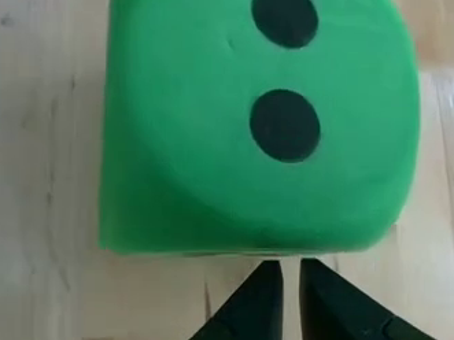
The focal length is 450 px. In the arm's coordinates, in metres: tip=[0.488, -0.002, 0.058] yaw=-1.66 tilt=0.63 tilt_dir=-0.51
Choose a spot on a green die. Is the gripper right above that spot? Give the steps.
Green die: pixel (264, 103)
Spot straight below the gripper: (236, 290)
Offset right in the image: about -0.014 m (as if seen from straight overhead; perspective puts the point's pixel right of the landing spot)
Offset up in the image: about 0.038 m
Image right, in the arm's axes = (cos(yaw), sin(yaw)) = (cos(-1.66), sin(-1.66)) = (-0.089, -0.996)
Image up, in the arm's axes = (-sin(yaw), cos(yaw)) = (0.996, -0.089)
Move = offset right * image right + offset up * image up = -0.014 * (-0.089, -0.996) + 0.038 * (0.996, -0.089) = (0.039, 0.011) m
Goal = tip + move = (0.488, -0.002) + (0.039, 0.011) = (0.527, 0.009) m
Distance to move = sqrt(0.039^2 + 0.011^2) = 0.041 m
Lined up (within 0.02 m)? 0.041 >= 0.02, so no
